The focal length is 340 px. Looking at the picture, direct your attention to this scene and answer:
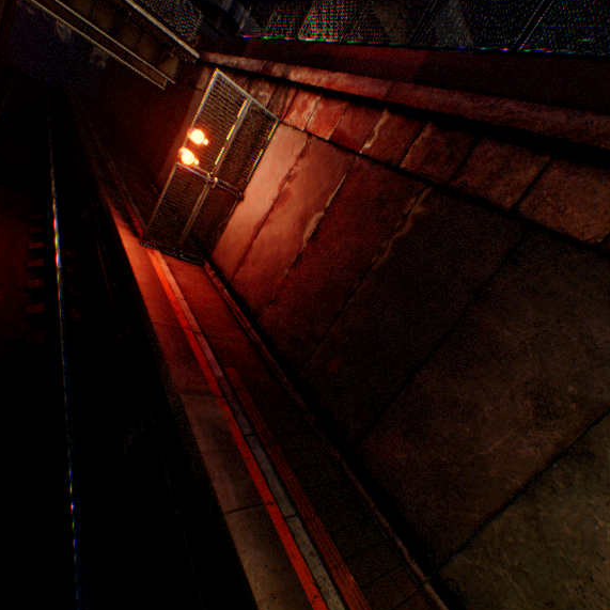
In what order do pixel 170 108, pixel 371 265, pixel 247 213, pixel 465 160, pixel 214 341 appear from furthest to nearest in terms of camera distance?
pixel 170 108, pixel 247 213, pixel 214 341, pixel 371 265, pixel 465 160

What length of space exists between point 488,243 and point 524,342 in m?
1.58

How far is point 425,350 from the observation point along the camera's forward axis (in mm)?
5505

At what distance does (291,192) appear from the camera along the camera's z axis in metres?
9.01

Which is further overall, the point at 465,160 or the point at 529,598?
the point at 465,160

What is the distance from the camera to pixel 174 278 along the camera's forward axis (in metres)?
9.09

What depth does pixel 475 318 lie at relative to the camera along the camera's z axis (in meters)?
5.09

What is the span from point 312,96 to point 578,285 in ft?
25.8

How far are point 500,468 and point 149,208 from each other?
1379 centimetres

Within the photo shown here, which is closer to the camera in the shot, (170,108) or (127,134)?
(170,108)

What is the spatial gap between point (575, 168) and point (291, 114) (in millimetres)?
7361

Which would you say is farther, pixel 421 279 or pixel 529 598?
pixel 421 279

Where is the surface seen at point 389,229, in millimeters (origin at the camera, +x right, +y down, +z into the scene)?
(1605, -1433, 6574)

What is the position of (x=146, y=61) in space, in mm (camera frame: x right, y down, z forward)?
(-7455, -11446, 16513)

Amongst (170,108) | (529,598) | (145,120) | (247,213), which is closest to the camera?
(529,598)

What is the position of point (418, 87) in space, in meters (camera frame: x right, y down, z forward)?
(2.13, -4.09, 6.60)

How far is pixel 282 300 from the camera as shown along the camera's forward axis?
27.1 feet

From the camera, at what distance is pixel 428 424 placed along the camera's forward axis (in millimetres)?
5186

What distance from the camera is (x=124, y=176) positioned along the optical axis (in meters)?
15.7

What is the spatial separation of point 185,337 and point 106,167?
12.5 metres

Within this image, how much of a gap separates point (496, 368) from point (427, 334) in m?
1.11

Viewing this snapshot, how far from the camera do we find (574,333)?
167 inches

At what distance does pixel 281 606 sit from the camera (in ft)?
11.2
